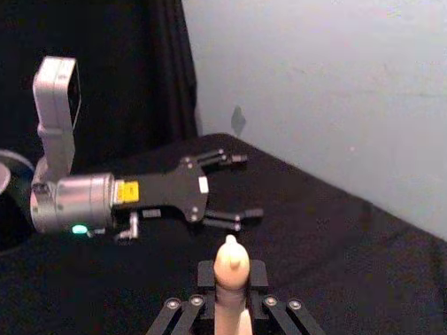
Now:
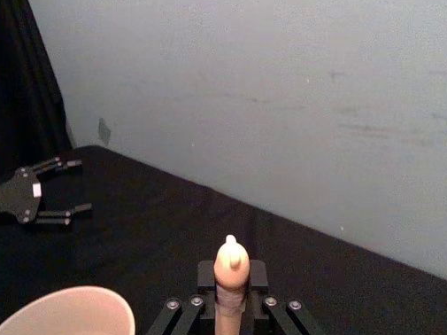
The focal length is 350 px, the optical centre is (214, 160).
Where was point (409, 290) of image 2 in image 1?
out of view
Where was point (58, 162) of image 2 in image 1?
[222, 155]
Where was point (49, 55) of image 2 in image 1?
[190, 39]
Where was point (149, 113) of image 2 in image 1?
[299, 107]
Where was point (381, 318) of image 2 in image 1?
out of view
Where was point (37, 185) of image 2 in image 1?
[203, 179]
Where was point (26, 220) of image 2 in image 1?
[193, 218]
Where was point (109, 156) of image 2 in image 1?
[242, 148]
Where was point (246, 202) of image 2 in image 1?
[418, 226]
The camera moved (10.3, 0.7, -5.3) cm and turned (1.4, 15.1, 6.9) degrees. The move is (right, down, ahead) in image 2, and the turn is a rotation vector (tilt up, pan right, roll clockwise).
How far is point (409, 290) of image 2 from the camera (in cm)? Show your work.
In image 1: out of view, so can't triangulate
Depth by eye ≈ 37.2 cm
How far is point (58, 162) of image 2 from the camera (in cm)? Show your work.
In image 1: (222, 155)
Lens distortion: small
Corrected for the turn = (222, 155) rotated by (-1.4, -15.1, -6.9) degrees = (128, 168)
Parallax in x = 128 - 58 = 70 px
Pixels from centre = 128 - 214 = -86 px
Depth = (focal length · move right - pixels from centre · move ahead) / parallax = (350 · 10.3 - (-86) · (-5.3)) / 70 = (3605 - 455.8) / 70 = 3149.2 / 70 = 45.0 cm
